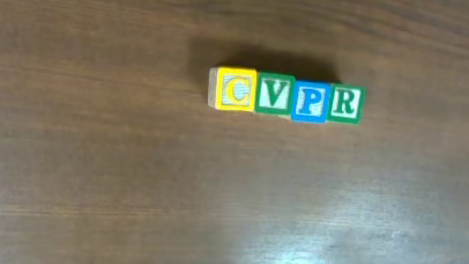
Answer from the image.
Q1. Before I do anything, I need to know how wide the block at (233, 82) is.
A1. 0.034 m

